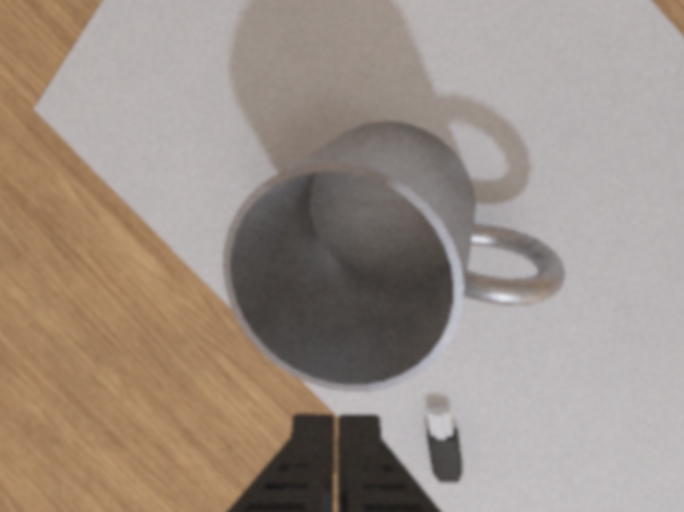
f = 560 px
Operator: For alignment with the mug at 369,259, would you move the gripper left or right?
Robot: Right.
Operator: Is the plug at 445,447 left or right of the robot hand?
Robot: Right.
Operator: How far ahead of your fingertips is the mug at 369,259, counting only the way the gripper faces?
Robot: Approximately 6.0 in.
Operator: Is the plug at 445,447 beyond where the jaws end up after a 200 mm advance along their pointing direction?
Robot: No.
